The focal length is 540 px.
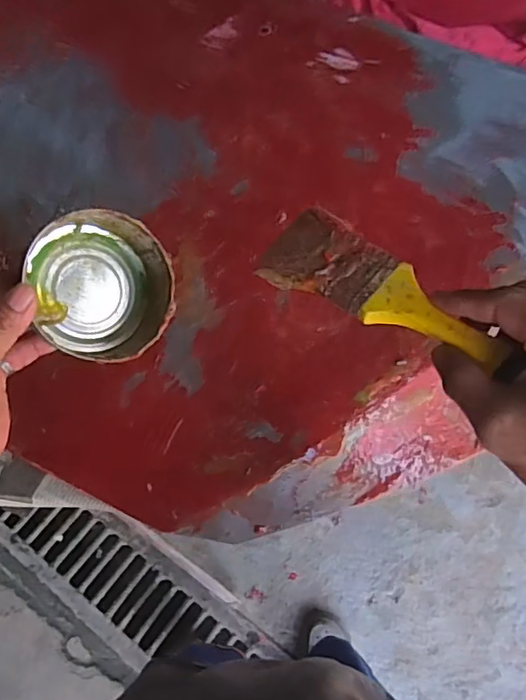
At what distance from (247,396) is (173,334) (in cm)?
9.4

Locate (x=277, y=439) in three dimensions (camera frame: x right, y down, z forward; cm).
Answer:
(1.3, 8.3, 48.6)

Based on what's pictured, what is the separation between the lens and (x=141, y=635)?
124.6 centimetres

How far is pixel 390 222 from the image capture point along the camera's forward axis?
1.944ft

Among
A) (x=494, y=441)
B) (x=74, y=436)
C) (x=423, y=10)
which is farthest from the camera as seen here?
(x=423, y=10)

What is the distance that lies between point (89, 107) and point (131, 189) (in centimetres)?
13.3

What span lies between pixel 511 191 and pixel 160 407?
0.456 meters

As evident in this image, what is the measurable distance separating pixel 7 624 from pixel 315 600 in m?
0.763

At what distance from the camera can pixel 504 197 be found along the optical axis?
2.054 ft

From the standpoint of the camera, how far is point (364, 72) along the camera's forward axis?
70.4 cm

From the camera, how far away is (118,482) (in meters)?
0.474

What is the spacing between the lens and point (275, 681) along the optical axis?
0.400 meters

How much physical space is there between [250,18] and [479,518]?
1236mm

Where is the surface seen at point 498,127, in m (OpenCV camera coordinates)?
(0.283, -0.264, 0.693)

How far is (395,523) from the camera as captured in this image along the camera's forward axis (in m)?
1.382

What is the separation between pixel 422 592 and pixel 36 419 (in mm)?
1151

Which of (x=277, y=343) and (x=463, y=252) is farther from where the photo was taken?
(x=463, y=252)

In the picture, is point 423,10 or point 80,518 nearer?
point 80,518

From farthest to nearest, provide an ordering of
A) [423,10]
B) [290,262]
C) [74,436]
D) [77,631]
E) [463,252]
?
[423,10] > [77,631] > [463,252] > [74,436] > [290,262]

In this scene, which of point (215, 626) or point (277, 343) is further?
point (215, 626)

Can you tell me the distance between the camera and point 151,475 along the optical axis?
1.553ft

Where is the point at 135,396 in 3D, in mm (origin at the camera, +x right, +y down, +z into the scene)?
(-119, 44, 491)

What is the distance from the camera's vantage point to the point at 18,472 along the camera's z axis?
0.487 meters
